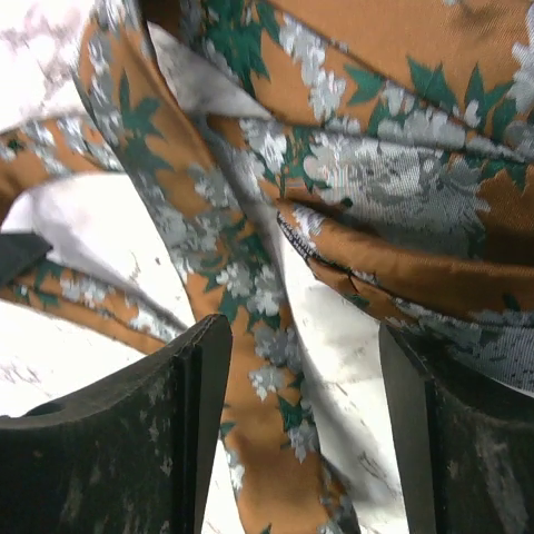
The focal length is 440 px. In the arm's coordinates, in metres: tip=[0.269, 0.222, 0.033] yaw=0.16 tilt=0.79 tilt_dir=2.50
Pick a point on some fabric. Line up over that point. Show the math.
Fabric: pixel (461, 160)
Going straight down, the gripper lands at: (333, 308)
Error right in the picture ≈ 0.049 m
Error up in the picture ≈ 0.057 m
Picture right, in the arm's axes = (cos(yaw), sin(yaw)) = (cos(0.16), sin(0.16)) = (0.987, 0.159)
Picture up, in the arm's axes = (-sin(yaw), cos(yaw)) = (-0.159, 0.987)
Move = error right × picture right + error up × picture up = 0.049 × (0.987, 0.159) + 0.057 × (-0.159, 0.987) = (0.039, 0.064) m
New position = tip + move = (0.269, 0.222) + (0.039, 0.064) = (0.308, 0.286) m
Distance to move = √(0.039² + 0.064²) = 0.075 m
Already lined up (within 0.02 m)? 0.075 ≥ 0.02, so no
